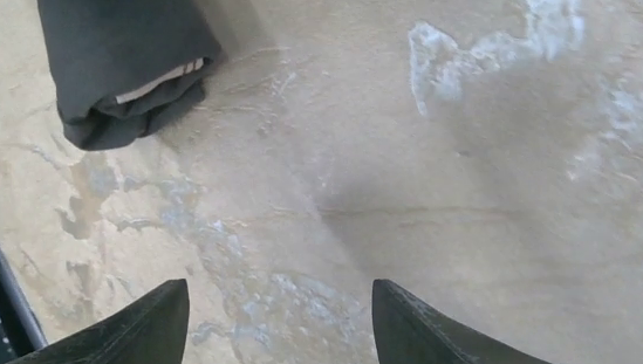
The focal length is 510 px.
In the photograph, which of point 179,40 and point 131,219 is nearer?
point 179,40

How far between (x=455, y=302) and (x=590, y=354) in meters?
0.046

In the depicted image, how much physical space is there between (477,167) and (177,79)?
4.53 inches

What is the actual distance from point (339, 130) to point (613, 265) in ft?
0.342

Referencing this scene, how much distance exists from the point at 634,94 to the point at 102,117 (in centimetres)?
18.6

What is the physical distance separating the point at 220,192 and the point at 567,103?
0.138m

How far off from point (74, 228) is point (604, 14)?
0.246 m

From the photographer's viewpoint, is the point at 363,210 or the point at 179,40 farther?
the point at 363,210

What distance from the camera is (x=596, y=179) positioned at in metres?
0.173

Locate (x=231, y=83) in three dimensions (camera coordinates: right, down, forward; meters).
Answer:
(-0.039, -0.042, 0.212)

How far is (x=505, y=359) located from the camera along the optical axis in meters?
0.086

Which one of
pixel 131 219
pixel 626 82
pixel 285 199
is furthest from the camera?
pixel 131 219

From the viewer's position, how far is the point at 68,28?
17.1 cm

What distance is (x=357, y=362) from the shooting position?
8.29 inches

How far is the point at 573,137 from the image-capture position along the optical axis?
173mm

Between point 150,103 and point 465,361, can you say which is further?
point 150,103

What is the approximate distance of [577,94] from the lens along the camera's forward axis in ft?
0.561

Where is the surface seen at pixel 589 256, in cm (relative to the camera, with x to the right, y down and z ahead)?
(8.9, 2.5, 17.7)

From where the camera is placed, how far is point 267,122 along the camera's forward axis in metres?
0.209

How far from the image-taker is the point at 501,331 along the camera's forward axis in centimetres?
19.0

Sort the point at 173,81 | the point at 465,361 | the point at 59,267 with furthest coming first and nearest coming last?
1. the point at 59,267
2. the point at 173,81
3. the point at 465,361

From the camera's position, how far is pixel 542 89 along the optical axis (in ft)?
0.572

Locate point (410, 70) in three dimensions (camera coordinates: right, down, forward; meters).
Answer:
(0.032, -0.041, 0.187)
